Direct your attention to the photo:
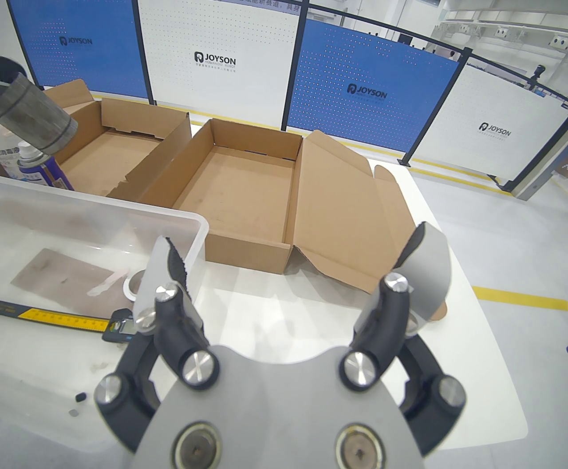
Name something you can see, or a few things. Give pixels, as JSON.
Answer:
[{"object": "blue-labelled can", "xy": [43, 171]}]

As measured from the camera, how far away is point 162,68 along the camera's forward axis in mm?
2042

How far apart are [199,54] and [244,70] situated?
442 mm

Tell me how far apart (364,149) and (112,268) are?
2.579 m

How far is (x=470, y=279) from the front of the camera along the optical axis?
134.5 centimetres

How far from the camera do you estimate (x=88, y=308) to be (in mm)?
235

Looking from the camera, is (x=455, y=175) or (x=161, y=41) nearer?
(x=161, y=41)

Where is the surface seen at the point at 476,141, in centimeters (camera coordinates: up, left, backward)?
(89.5, -207.1, -215.6)

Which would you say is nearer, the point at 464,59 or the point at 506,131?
the point at 464,59

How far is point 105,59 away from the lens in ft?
6.559

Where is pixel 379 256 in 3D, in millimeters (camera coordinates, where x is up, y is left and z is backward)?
(-49, -154, -337)

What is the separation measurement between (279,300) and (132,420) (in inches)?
9.45

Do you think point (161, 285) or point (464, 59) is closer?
point (161, 285)

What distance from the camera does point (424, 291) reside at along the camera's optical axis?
0.242 ft

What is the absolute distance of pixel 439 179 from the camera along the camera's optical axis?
224.3cm

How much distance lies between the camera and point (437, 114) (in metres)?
2.042

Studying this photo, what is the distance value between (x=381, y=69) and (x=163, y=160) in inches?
88.61

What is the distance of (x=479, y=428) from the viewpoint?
0.699ft
